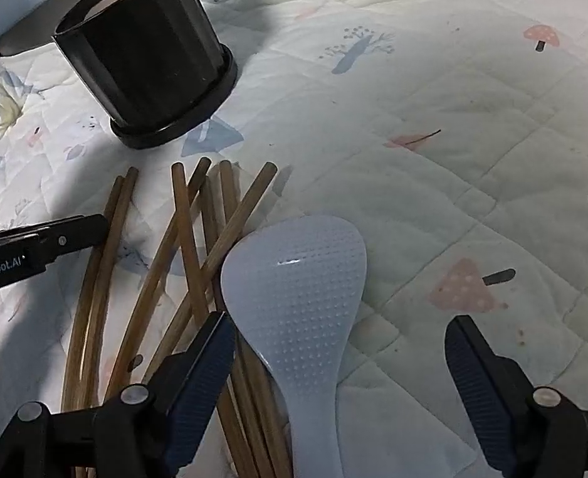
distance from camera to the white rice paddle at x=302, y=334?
approximately 15.7 centimetres

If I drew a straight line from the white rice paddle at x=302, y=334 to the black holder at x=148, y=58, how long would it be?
approximately 18.8 centimetres

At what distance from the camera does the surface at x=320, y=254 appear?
approximately 17.2 centimetres

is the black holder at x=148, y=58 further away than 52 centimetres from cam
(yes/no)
no

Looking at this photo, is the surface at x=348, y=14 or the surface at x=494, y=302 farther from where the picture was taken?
the surface at x=348, y=14

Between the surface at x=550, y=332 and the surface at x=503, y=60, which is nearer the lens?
the surface at x=550, y=332

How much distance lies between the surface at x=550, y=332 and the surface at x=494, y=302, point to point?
approximately 2.8 centimetres

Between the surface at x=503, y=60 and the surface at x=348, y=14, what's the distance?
approximately 13.6 centimetres

